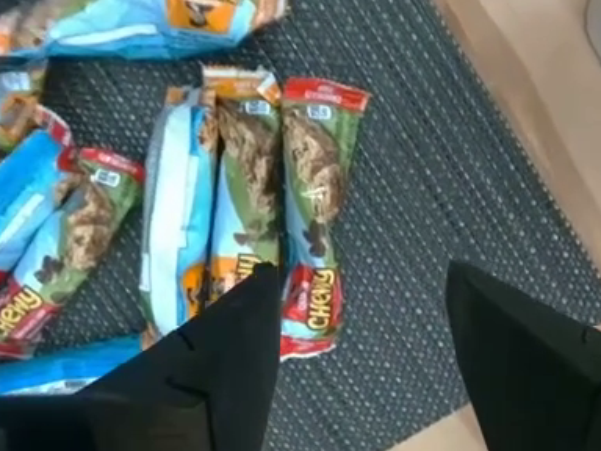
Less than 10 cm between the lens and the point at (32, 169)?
No
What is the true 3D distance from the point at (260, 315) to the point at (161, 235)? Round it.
Around 17 cm
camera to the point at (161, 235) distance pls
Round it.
Around 24 cm
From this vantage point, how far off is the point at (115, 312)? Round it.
Around 28 cm
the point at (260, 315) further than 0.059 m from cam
Yes
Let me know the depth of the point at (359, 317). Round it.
Around 26 cm
